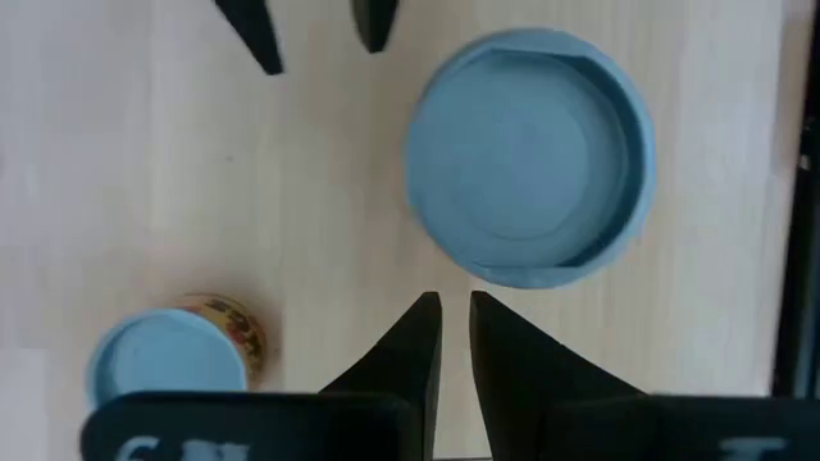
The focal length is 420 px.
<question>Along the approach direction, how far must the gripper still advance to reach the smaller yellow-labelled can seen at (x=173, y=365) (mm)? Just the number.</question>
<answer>50</answer>
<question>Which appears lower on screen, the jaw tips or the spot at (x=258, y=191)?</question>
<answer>the jaw tips</answer>
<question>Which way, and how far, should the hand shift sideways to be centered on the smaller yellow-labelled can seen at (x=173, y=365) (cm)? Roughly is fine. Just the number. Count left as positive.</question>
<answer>11</answer>
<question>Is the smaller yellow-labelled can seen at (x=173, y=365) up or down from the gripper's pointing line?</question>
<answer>down</answer>
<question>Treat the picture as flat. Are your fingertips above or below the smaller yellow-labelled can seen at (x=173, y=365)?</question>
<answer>above</answer>
